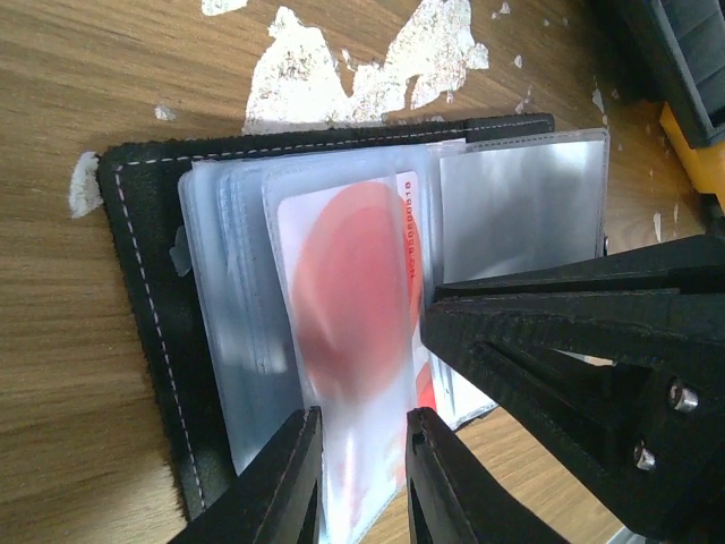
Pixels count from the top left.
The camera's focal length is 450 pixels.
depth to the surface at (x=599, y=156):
14.6 centimetres
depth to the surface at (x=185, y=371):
9.3 centimetres
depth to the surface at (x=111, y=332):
8.6 centimetres
